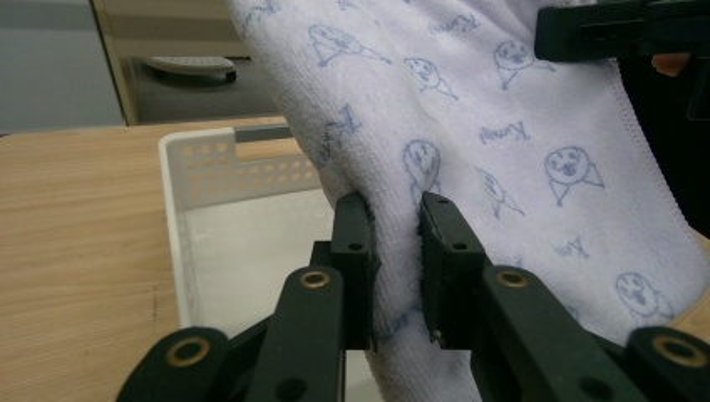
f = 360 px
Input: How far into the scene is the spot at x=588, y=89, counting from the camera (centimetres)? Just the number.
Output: 17.7
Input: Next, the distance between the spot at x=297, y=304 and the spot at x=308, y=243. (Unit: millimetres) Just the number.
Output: 295
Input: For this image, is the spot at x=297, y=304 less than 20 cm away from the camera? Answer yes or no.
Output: Yes
